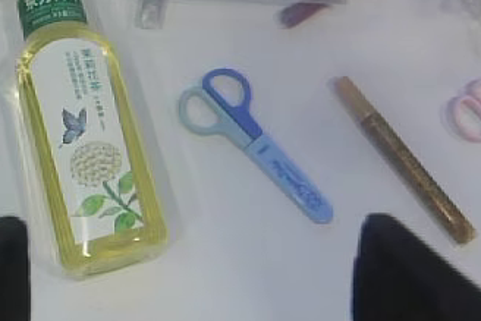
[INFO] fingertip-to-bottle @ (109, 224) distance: 10.4 inches
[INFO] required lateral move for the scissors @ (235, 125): Right
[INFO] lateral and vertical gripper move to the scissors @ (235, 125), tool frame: Right: 1.3 inches, down: 4.9 inches
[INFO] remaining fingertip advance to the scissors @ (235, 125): 12.8 inches
